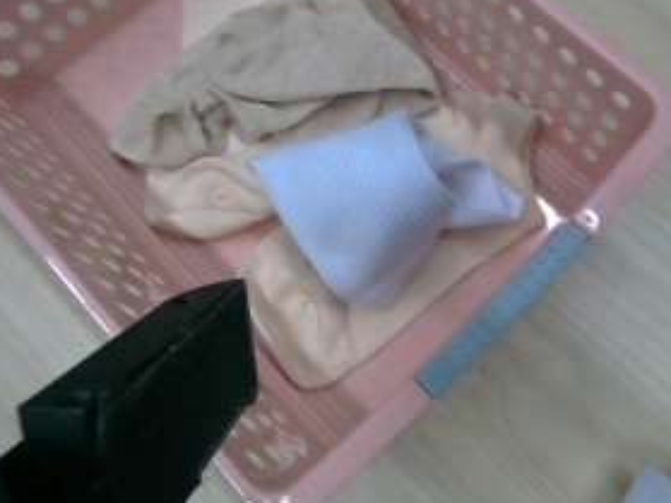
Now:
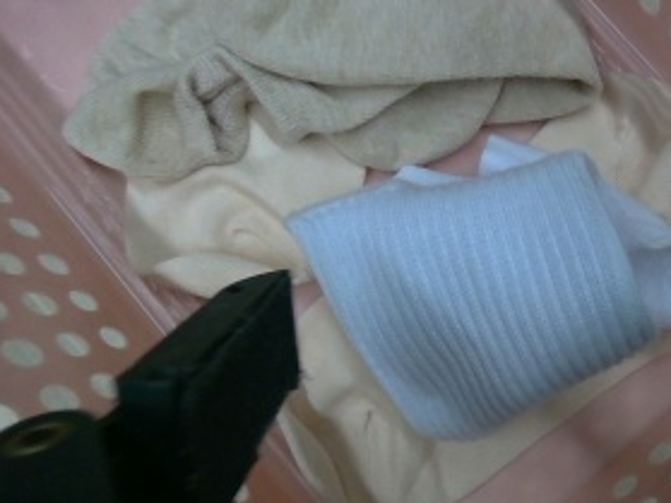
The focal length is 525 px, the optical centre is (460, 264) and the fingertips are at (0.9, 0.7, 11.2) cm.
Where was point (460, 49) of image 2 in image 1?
[351, 75]
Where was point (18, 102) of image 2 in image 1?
[78, 132]
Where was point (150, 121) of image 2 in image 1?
[164, 135]
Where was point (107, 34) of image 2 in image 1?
[139, 88]
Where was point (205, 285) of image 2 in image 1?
[197, 226]
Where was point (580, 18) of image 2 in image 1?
[426, 58]
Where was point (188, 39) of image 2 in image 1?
[190, 85]
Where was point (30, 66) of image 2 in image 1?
[87, 110]
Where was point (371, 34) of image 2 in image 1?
[300, 71]
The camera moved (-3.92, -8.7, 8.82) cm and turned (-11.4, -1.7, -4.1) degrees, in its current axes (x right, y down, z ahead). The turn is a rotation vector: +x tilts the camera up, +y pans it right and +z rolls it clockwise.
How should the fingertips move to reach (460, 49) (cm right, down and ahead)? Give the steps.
Same point in image 1: (351, 75)
Lens distortion: small
With the camera's turn undone = (351, 75) rotated by (11.4, 1.7, 4.1) degrees = (376, -60)
Parallax in y = -60 - 49 = -109 px
Pixels from centre = -60 - 264 = -324 px
Depth = (focal length * move down - pixels from centre * move ahead) / parallax = (525 * (-8.7) - (-324) * 8.82) / (-109) = (-4567.5 - (-2857.68)) / (-109) = -1709.82 / (-109) = 15.7 cm
Right of the camera = (x - centre x) * depth / focal length = (460 - 460) * 15.7 / 525 = 0.0 cm
Down from the camera = (y - centre y) * depth / focal length = (49 - 264) * 15.7 / 525 = -6.4 cm
Offset = (right, down, depth) - fingertips = (0.0, -6.4, 15.7) - (0.9, 0.7, 11.2) = (-0.9, -7.1, 4.5) cm
Between the fingers? no
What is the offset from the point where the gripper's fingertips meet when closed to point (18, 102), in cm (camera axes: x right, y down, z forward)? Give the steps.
Same point in image 1: (78, 132)
Lens distortion: small
With the camera's turn undone = (78, 132) rotated by (11.4, 1.7, 4.1) degrees = (87, -11)
Parallax in y = -11 - 102 = -113 px
Pixels from centre = -11 - 264 = -275 px
Depth = (focal length * move down - pixels from centre * move ahead) / parallax = (525 * (-8.7) - (-275) * 8.82) / (-113) = (-4567.5 - (-2425.5)) / (-113) = -2142 / (-113) = 19.0 cm
Right of the camera ≈ -16.2 cm
Down from the camera ≈ -5.9 cm
Offset = (right, down, depth) - fingertips = (-16.2, -5.9, 19.0) - (0.9, 0.7, 11.2) = (-17.1, -6.6, 7.8) cm
Between the fingers? no
